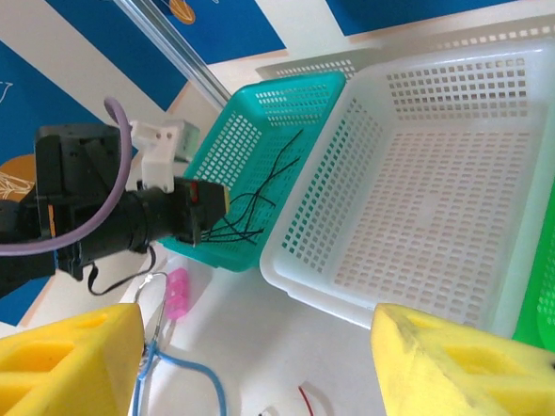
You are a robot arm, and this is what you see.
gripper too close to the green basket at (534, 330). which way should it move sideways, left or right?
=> left
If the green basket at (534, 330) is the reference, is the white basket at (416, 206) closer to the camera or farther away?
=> farther
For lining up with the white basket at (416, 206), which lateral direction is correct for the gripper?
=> right
